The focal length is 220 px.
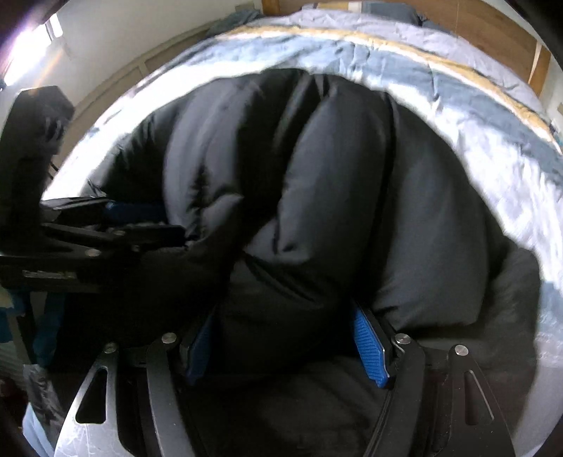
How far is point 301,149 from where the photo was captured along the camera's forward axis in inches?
3.68

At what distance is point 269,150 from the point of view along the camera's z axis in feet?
0.324

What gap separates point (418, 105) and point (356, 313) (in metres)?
0.383

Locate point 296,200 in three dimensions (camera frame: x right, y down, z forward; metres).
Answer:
(0.004, -0.016, 0.090)

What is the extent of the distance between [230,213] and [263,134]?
4.2 cm

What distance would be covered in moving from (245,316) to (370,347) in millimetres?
56

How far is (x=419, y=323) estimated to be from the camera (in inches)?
3.25

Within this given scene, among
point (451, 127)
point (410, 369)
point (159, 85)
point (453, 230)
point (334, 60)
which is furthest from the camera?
point (159, 85)

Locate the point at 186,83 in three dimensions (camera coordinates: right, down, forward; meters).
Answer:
(-0.265, -0.415, 0.419)

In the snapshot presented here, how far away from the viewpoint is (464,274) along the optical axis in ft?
0.252

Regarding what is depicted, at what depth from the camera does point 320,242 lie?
8.8 centimetres

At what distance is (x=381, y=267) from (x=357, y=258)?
0.61 inches

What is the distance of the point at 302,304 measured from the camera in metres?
0.091

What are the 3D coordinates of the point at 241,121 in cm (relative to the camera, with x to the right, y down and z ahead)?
(-2.2, -5.8, 9.3)

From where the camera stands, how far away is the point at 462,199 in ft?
0.277

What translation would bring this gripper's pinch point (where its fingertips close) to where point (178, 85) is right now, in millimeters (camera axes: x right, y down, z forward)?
(-293, -452, 293)

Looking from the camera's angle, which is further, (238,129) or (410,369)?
(238,129)

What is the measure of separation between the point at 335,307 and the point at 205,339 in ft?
0.200

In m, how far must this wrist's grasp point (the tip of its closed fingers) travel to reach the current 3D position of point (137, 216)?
0.140

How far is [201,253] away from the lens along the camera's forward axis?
0.097 metres

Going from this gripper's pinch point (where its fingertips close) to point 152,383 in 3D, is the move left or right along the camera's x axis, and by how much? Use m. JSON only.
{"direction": "left", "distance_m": 0.042}

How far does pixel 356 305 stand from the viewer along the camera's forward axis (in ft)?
0.324

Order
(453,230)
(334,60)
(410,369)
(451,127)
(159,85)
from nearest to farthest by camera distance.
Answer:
1. (410,369)
2. (453,230)
3. (451,127)
4. (334,60)
5. (159,85)

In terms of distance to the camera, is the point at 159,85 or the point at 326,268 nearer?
the point at 326,268

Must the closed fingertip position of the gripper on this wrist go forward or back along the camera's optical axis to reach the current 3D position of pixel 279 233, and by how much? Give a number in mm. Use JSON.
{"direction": "back", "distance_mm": 37}

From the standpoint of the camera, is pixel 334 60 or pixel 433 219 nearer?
pixel 433 219

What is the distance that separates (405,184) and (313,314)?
0.076 metres
